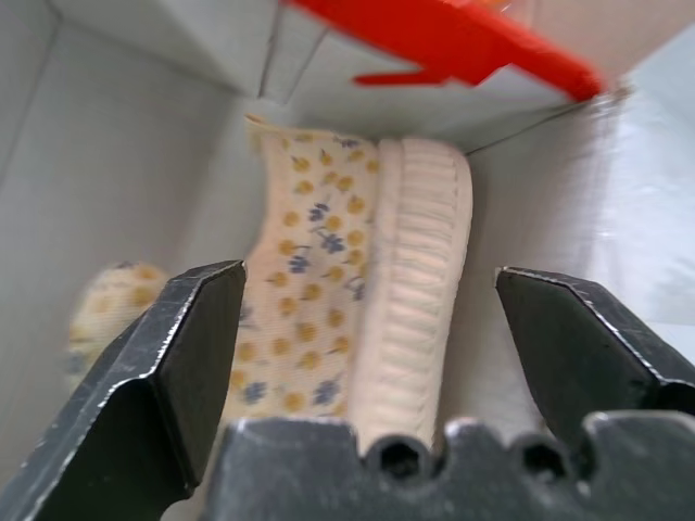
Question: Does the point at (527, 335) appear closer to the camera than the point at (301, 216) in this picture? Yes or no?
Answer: Yes

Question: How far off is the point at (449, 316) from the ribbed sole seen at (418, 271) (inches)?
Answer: About 0.8 inches

